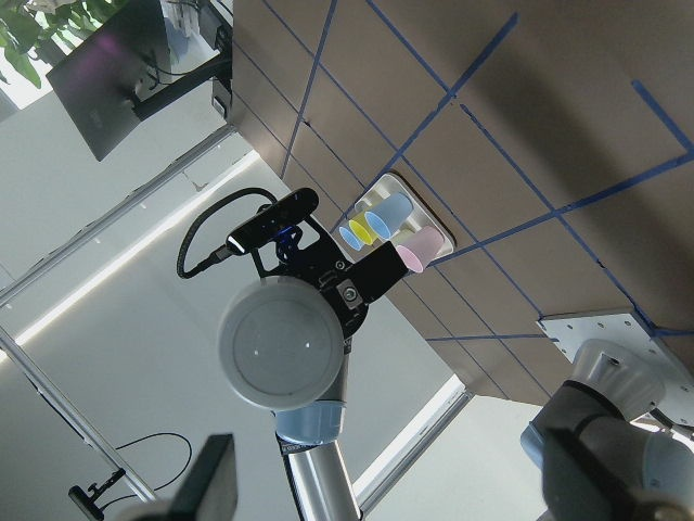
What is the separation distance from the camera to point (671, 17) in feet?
1.481

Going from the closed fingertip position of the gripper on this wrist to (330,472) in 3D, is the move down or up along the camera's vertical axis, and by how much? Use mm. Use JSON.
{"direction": "down", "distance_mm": 191}

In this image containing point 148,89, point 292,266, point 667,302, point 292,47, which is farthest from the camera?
point 148,89

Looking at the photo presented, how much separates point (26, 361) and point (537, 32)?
148.6cm

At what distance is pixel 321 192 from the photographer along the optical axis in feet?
4.771

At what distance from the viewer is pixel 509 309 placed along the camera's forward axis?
108.8cm

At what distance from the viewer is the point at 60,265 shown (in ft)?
4.930

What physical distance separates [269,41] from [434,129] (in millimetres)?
450

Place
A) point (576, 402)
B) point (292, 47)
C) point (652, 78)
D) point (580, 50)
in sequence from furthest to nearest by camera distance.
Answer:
point (292, 47)
point (576, 402)
point (580, 50)
point (652, 78)

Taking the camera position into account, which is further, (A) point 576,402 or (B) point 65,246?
(B) point 65,246

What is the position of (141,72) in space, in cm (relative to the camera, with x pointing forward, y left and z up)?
(127.4, 53.9, 47.2)

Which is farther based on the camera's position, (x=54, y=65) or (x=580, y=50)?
(x=54, y=65)

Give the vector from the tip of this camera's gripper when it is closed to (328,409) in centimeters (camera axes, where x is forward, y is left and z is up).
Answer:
(33.2, 3.5, -8.9)

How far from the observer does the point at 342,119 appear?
1.056 m

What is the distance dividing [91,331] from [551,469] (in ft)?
8.265

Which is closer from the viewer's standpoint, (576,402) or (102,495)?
(576,402)

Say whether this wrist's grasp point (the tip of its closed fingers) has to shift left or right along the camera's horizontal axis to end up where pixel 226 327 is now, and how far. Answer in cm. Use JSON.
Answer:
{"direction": "left", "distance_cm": 8.2}

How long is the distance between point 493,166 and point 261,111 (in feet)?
2.582

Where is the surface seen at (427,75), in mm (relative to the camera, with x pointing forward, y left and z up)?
(757, -113, 275)

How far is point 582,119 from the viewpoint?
602 mm

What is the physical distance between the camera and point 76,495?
1.295m

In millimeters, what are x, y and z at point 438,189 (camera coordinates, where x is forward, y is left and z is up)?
(959, -164, 130)

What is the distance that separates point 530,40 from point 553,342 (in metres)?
0.633

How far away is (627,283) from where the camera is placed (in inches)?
29.26

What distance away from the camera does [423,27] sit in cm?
69.4

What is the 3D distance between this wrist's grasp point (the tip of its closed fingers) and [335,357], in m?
0.133

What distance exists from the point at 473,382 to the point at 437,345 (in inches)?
6.40
